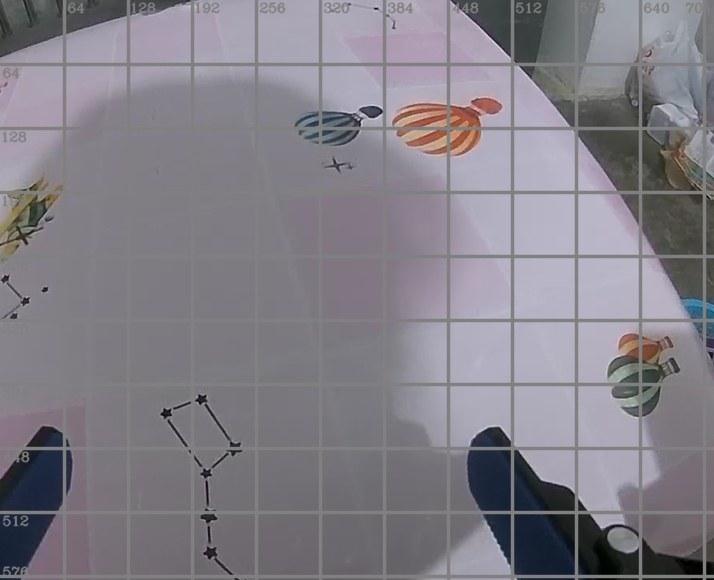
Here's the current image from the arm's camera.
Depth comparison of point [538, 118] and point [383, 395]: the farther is point [538, 118].
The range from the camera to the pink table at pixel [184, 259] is 9.1 inches.
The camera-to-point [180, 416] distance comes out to 7.2 inches.
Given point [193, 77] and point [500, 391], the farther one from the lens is point [193, 77].
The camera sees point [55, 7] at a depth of 67.8 inches.
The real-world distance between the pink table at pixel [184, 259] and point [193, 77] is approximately 7.5 inches.
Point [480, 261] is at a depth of 9.4 inches.
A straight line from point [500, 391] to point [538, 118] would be 8.8 inches long.
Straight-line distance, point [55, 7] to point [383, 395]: 97.4 inches.
